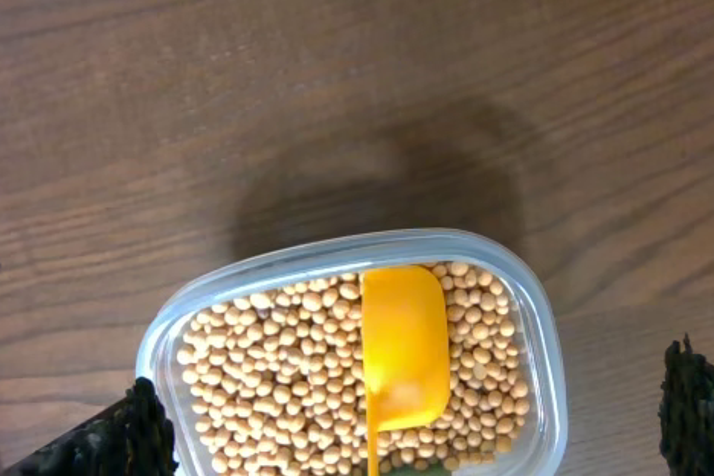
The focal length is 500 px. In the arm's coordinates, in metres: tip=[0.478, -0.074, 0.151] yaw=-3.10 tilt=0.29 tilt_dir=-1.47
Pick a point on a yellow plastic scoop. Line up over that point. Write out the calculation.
Yellow plastic scoop: at (403, 322)
Spot straight below the gripper: (402, 295)
Error right in the picture ≈ 0.001 m
Error up in the picture ≈ -0.009 m
Picture right, in the arm's axes = (cos(yaw), sin(yaw)) = (cos(-3.10), sin(-3.10)) = (-0.999, -0.042)
Picture up, in the arm's axes = (-sin(yaw), cos(yaw)) = (0.042, -0.999)
Move = error right × picture right + error up × picture up = 0.001 × (-0.999, -0.042) + (-0.009) × (0.042, -0.999) = (-0.001, 0.009) m
New position = tip + move = (0.478, -0.074) + (-0.001, 0.009) = (0.477, -0.065) m
Length of the move = √((-0.001)² + 0.009²) = 0.009 m
Lined up before moving (within 0.02 m)? 0.009 < 0.02, so yes
